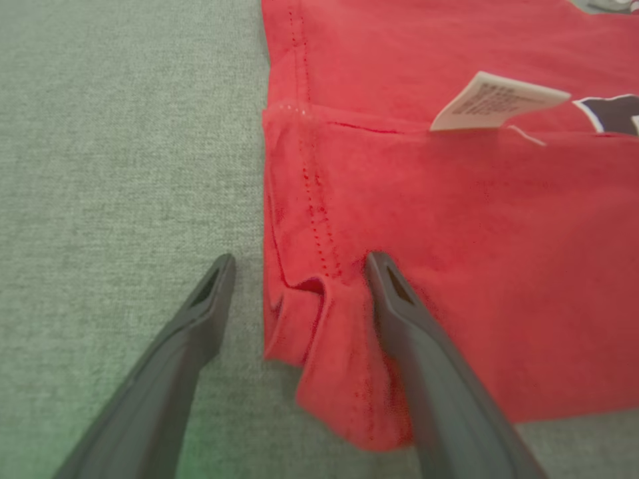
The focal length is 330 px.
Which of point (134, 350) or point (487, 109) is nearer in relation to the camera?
point (134, 350)

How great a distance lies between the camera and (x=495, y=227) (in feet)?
0.376

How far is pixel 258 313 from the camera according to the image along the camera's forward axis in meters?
0.091

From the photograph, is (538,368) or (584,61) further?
(584,61)

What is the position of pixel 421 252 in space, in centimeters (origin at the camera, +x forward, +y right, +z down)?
(10.8, 3.4, 0.4)

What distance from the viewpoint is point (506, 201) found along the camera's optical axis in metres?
0.120

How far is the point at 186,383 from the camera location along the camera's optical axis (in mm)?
68

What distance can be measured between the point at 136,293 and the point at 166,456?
47 mm

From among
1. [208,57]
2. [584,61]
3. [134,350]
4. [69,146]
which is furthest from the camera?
[584,61]

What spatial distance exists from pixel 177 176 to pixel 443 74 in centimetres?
13.2

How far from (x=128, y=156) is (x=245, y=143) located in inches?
1.66

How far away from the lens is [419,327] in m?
0.078

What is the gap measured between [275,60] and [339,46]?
0.116 feet

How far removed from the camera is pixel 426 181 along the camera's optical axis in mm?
120

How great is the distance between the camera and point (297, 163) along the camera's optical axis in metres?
0.116

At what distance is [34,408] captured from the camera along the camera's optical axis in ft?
0.239

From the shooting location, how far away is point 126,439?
0.169ft

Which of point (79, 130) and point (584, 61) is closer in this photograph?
point (79, 130)

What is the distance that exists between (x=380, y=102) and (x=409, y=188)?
0.160ft

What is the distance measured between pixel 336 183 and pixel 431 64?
0.308 feet

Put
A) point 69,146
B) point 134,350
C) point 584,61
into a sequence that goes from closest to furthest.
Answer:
1. point 134,350
2. point 69,146
3. point 584,61

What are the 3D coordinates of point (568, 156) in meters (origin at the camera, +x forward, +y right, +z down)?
(0.127, 0.095, -0.032)

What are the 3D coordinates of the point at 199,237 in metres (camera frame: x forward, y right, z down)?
(0.099, -0.038, -0.001)
